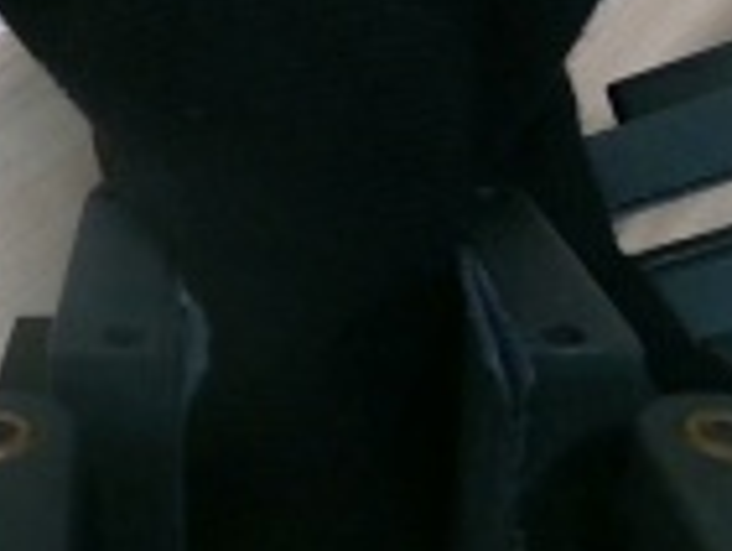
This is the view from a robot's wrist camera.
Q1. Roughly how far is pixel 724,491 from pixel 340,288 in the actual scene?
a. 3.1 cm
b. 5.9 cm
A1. a

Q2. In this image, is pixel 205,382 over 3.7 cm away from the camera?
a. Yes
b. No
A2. a

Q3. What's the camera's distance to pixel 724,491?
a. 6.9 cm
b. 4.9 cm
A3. a

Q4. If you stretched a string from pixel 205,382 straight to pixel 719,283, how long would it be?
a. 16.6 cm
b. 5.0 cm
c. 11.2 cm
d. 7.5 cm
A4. b

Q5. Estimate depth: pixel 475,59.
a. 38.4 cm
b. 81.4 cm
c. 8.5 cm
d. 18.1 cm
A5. c

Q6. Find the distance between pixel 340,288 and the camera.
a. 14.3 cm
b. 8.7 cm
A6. b

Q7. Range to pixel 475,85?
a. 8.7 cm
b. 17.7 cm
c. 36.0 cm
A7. a

